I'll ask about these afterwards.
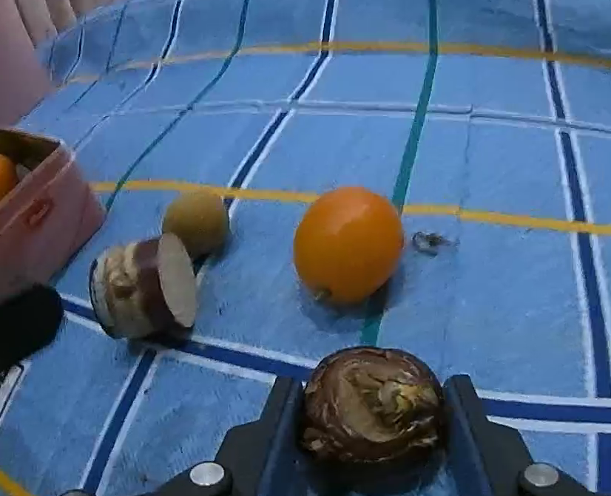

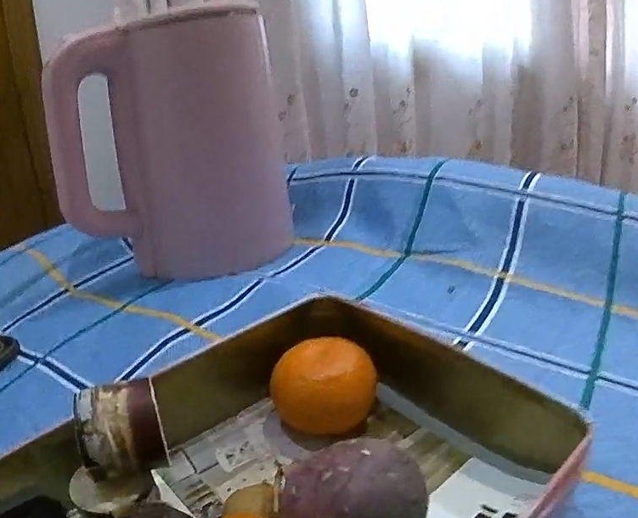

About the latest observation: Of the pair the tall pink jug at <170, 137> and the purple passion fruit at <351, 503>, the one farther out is the tall pink jug.
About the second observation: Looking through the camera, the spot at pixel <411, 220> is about 42 cm away.
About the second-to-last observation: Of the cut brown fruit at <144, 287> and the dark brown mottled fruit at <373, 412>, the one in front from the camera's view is the dark brown mottled fruit.
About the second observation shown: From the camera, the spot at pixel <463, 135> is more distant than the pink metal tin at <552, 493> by 108 cm.
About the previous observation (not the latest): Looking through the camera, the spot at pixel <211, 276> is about 18 cm away.
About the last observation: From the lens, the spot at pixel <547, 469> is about 18 cm away.
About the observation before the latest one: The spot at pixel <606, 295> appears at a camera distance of 13 cm.
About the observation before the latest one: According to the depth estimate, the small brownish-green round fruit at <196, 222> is 18 cm from the camera.
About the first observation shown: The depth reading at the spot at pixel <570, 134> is 19 cm.
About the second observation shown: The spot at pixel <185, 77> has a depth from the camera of 35 cm.
